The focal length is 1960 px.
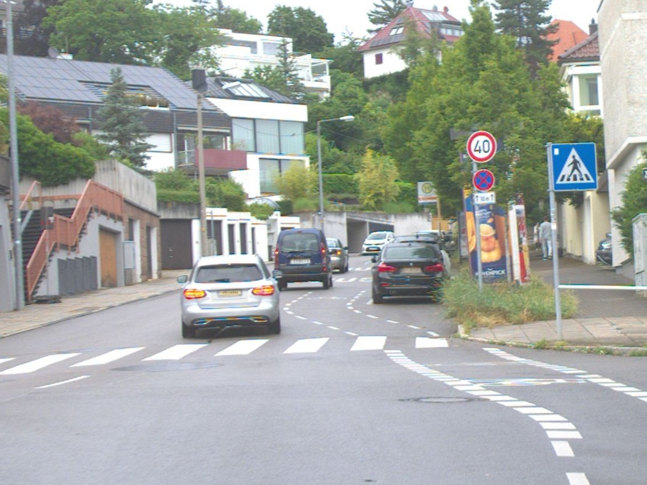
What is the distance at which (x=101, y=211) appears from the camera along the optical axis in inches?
2439

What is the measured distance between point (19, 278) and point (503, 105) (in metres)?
16.3

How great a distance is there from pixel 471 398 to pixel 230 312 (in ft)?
52.0

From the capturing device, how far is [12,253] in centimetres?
5119

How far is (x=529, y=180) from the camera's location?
39.4m

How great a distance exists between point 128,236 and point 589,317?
35.2m

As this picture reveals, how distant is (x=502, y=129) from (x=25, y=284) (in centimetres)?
1650

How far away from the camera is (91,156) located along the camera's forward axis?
69351 mm

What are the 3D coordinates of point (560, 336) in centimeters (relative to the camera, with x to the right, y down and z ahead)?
(371, 146, 3064)

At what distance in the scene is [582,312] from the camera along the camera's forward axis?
3538 cm

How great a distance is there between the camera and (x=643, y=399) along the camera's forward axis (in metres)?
18.2

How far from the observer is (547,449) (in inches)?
553

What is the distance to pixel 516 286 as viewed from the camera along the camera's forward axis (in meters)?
40.3

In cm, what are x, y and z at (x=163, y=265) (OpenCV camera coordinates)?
(-604, 88, 7401)

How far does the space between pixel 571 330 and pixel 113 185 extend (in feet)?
111

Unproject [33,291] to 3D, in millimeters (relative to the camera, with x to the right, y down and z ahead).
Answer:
(-7558, 1264, 51256)

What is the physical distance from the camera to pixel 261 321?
34363 millimetres

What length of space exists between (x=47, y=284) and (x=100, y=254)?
7790mm
